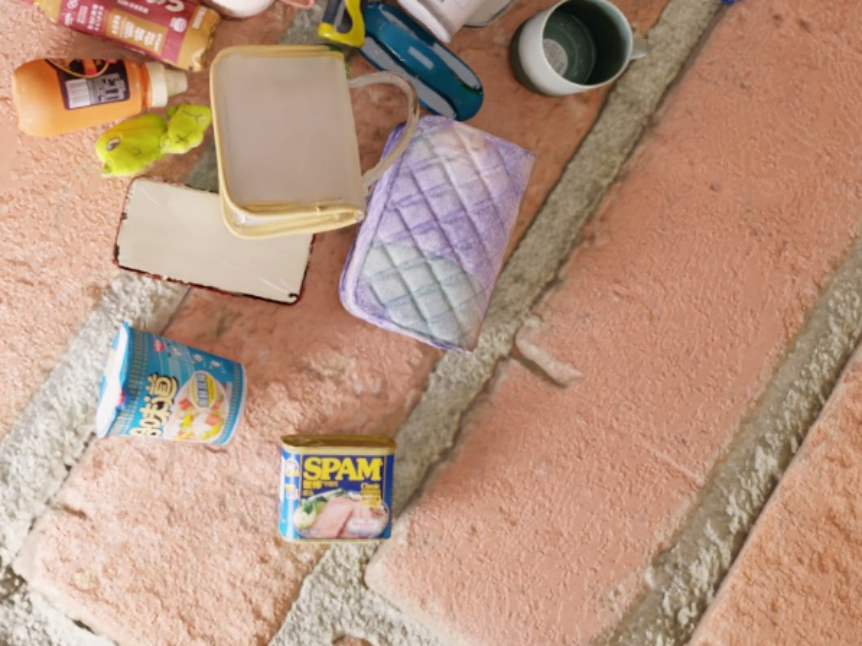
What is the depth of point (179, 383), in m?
1.071
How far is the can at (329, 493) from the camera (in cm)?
115.2
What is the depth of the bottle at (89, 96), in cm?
114.1
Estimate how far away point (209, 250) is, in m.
1.101
